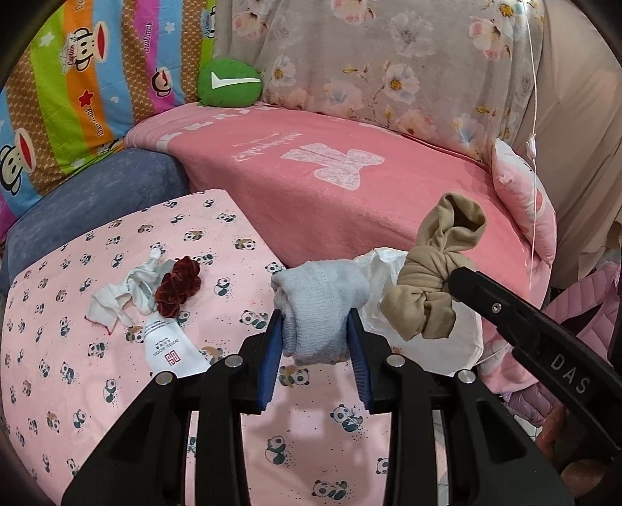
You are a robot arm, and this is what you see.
the dark red scrunchie at 179,286 distance from viewpoint (millimeters):
258
the green round cushion at 229,84 distance from the white rag at 124,292 (millimeters):
1142
closer: the green round cushion at 229,84 or the white printed sock at 167,350:
white printed sock
the rolled light grey sock at 319,308 depth (from camera) (millimeters):
106
camera range to the floral cover at 389,58 (millimeters):
685
